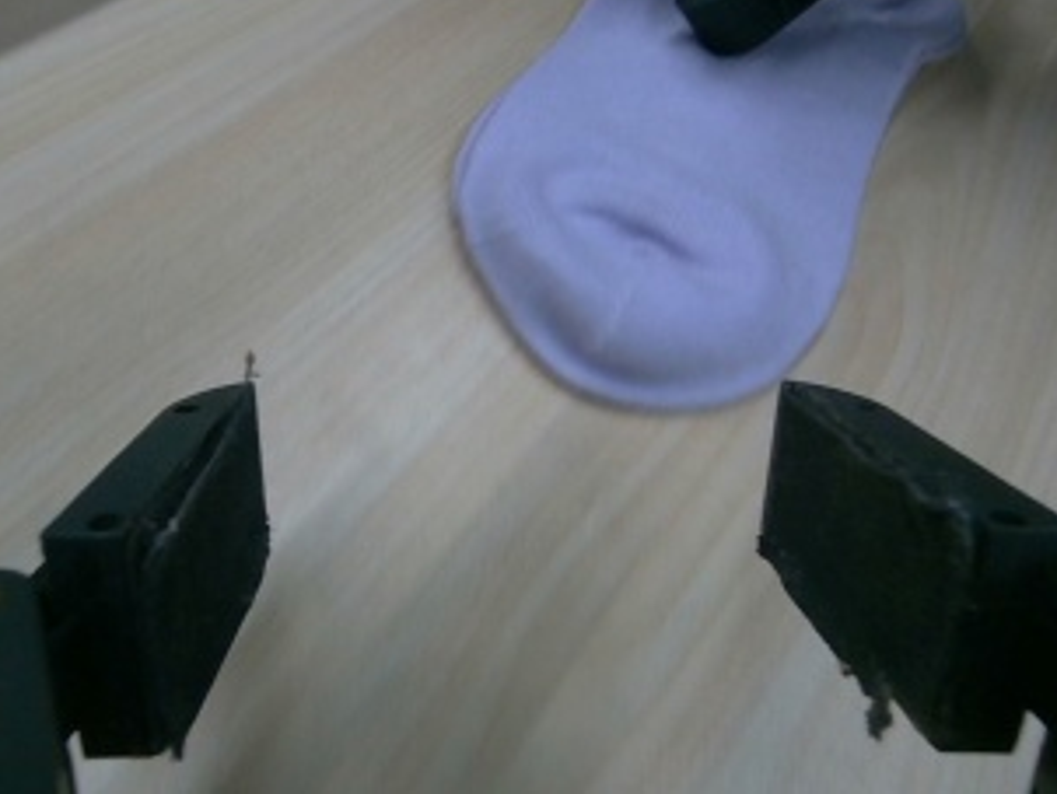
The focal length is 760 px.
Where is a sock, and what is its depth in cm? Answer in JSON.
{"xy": [663, 173], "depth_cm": 17.1}
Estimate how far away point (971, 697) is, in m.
0.066
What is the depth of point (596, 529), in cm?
13.1
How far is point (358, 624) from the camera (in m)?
0.117
